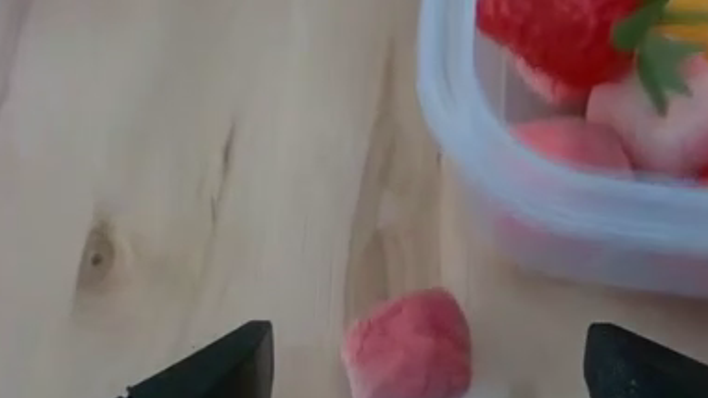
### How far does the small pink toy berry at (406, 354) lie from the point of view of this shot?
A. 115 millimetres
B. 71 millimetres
A.

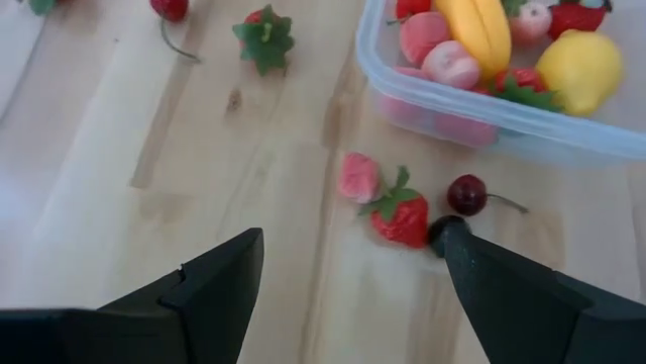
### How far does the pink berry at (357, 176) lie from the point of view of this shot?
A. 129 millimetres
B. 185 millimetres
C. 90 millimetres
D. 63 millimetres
B.

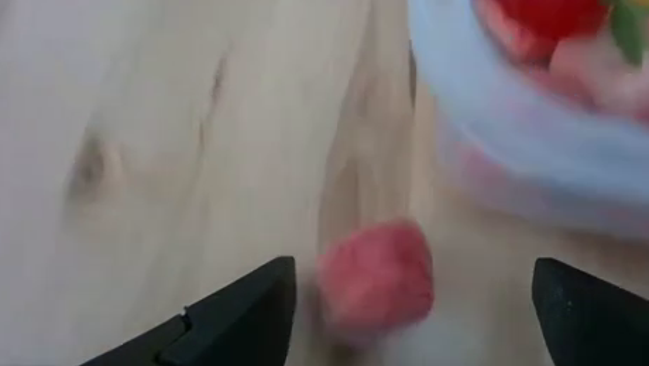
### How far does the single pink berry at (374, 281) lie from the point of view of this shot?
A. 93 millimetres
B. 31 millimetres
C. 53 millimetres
A.

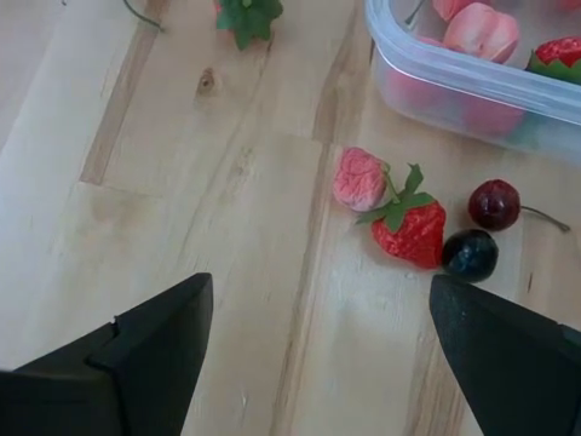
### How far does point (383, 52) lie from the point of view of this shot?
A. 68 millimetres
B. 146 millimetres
B.

